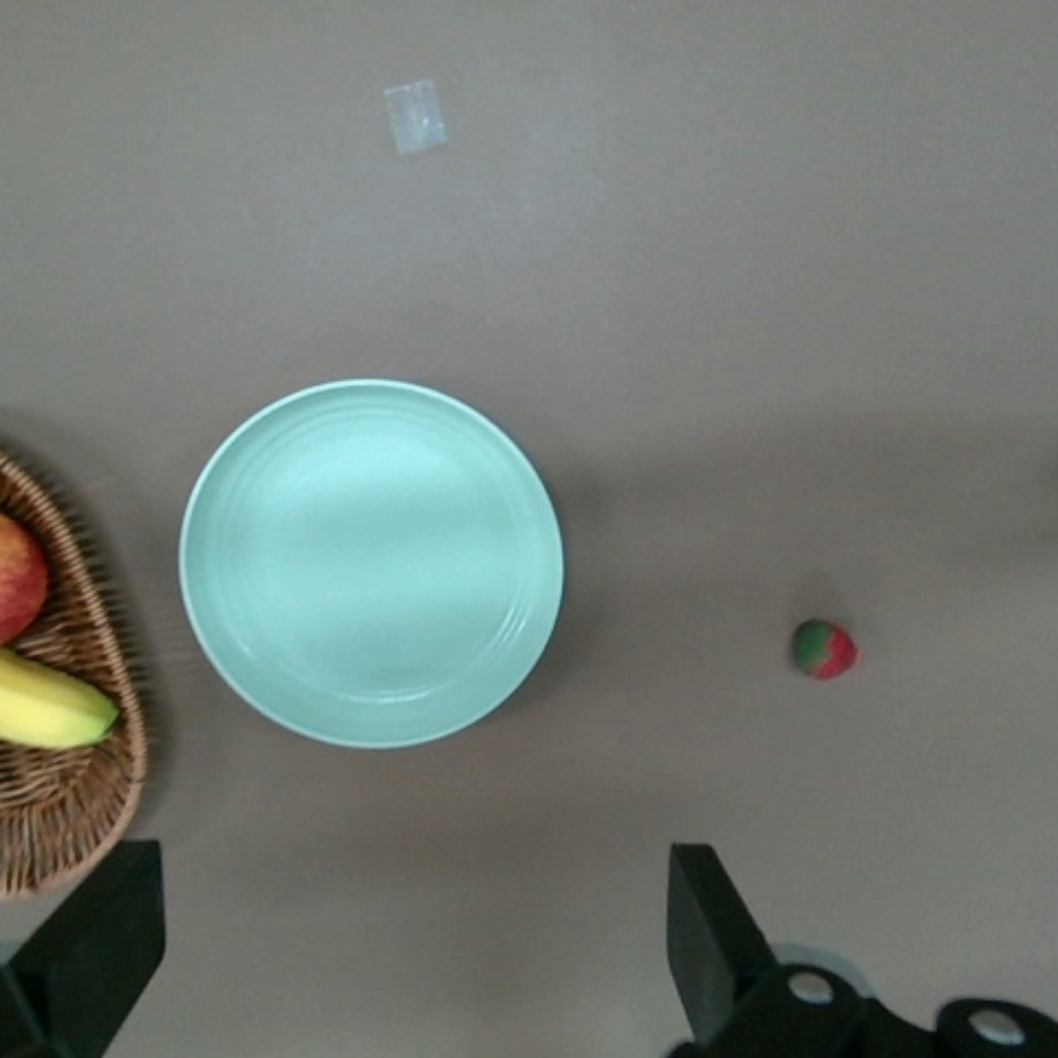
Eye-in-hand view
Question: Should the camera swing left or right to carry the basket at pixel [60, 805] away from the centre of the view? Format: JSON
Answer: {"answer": "right"}

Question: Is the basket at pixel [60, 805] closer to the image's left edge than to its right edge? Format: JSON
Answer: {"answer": "yes"}

